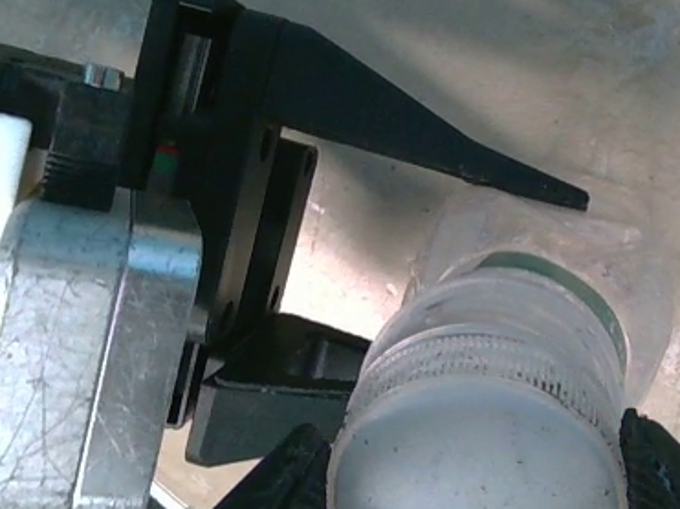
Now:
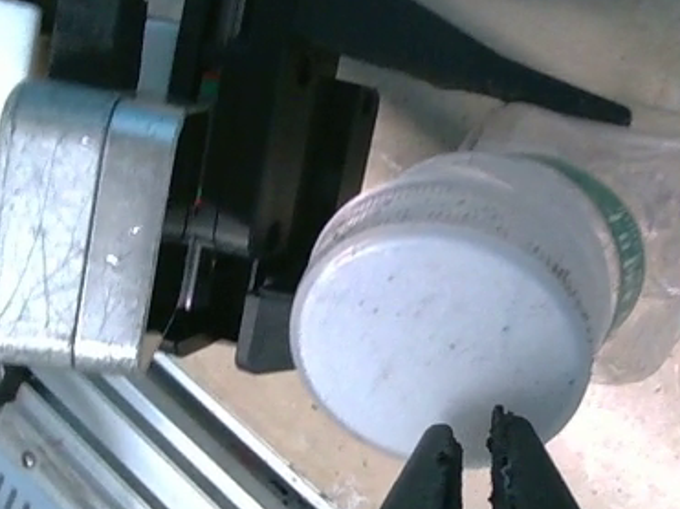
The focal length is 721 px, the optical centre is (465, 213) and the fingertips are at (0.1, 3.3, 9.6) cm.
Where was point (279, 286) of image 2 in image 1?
[234, 373]
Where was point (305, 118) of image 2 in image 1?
[262, 191]
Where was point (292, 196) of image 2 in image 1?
[245, 270]
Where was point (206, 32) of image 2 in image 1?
[161, 101]
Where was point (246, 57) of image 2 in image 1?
[210, 134]
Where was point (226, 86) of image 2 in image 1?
[187, 164]
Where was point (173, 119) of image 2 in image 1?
[193, 250]
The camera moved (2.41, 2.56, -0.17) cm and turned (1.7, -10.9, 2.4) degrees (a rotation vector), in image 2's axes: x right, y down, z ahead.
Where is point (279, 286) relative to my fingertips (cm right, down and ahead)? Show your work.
Same point in image 1: (234, 373)
Lens distortion: small
Without the rotation = (234, 373) rotated by (-1.7, 10.9, -2.4) degrees = (384, 395)
Disparity in y = 395 − 286 = 109 px
Pixels from centre = 395 − 213 = 182 px
Depth = (focal length × move down − pixels from centre × move ahead) ÷ disparity = (721 × 2.56 − 182 × (-0.17)) ÷ 109 = (1845.76 − (-30.94)) ÷ 109 = 1876.7 ÷ 109 = 17.2 cm
Right of the camera = (x − centre x) × depth ÷ focal length = (279 − 465) × 17.2 ÷ 721 = -4.4 cm
Down from the camera = (y − centre y) × depth ÷ focal length = (286 − 213) × 17.2 ÷ 721 = 1.7 cm
From the fingertips = (right, down, depth) − fingertips = (-4.4, 1.7, 17.2) − (0.1, 3.3, 9.6) = (-4.5, -1.6, 7.6) cm
Between the fingers? no
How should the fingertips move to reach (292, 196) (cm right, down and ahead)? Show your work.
Same point in image 1: (245, 270)
Lens distortion: small
Without the rotation = (245, 270) rotated by (-1.7, 10.9, -2.4) degrees = (391, 295)
Disparity in x = 391 − 292 = 99 px
Pixels from centre = 391 − 465 = -74 px
Depth = (focal length × move right − pixels from centre × move ahead) ÷ disparity = (721 × 2.41 − (-74) × (-0.17)) ÷ 99 = (1737.61 − 12.58) ÷ 99 = 1725.03 ÷ 99 = 17.4 cm
Right of the camera = (x − centre x) × depth ÷ focal length = (292 − 465) × 17.4 ÷ 721 = -4.2 cm
Down from the camera = (y − centre y) × depth ÷ focal length = (196 − 213) × 17.4 ÷ 721 = -0.4 cm
From the fingertips = (right, down, depth) − fingertips = (-4.2, -0.4, 17.4) − (0.1, 3.3, 9.6) = (-4.3, -3.7, 7.8) cm
Between the fingers? no
